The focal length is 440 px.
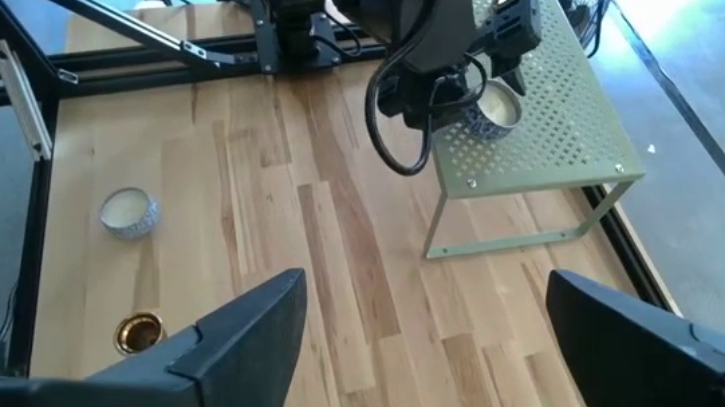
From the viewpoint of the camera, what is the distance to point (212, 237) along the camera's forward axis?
1.898 ft

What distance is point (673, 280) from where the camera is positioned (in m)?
1.490

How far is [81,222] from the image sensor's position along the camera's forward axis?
585mm

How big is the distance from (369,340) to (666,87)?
218.4cm

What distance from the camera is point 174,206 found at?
60.0 cm

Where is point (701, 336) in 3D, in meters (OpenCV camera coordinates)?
(0.056, 0.022, 0.067)

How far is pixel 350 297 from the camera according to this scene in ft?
1.777

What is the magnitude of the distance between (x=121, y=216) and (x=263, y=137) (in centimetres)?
21.6

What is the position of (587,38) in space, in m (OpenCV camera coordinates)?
(1.001, -0.735, 1.867)

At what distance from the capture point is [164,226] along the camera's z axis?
58.5 cm

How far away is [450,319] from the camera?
52.9 centimetres

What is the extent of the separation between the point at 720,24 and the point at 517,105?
8.694ft

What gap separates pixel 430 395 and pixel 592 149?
0.335m

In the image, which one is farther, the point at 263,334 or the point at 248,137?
the point at 248,137

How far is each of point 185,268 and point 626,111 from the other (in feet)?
6.629

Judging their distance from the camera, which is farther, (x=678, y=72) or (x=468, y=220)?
(x=678, y=72)

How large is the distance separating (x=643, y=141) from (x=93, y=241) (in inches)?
79.88

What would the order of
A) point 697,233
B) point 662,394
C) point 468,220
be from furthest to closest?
point 697,233 > point 468,220 > point 662,394

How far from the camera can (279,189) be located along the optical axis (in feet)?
2.027

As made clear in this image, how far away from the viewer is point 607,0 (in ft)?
5.923

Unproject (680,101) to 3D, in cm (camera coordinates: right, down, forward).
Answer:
(149.4, -48.3, 193.6)

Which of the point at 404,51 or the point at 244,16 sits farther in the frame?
the point at 244,16

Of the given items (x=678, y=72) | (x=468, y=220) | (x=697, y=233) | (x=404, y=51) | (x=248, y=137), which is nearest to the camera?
(x=404, y=51)
